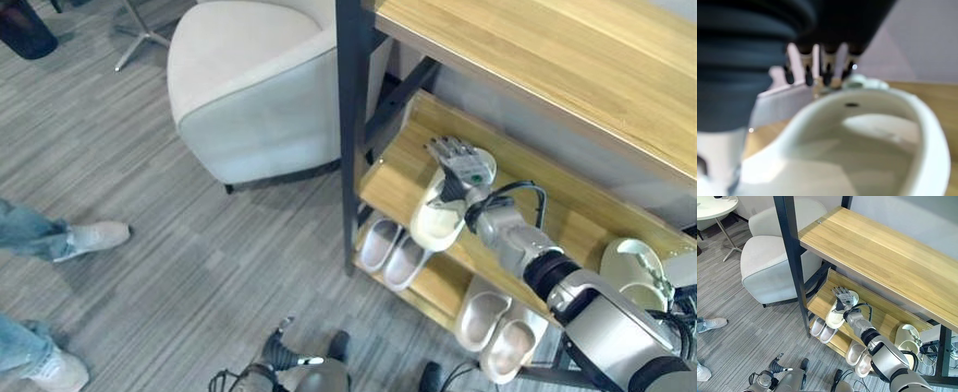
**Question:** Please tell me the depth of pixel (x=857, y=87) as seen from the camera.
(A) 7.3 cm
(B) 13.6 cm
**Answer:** (B)

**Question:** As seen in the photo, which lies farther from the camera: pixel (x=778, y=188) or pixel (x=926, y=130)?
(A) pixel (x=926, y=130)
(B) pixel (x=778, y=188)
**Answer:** (B)

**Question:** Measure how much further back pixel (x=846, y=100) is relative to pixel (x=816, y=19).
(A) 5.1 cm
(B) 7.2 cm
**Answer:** (B)

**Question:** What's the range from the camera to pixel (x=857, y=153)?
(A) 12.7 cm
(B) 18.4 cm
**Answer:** (A)

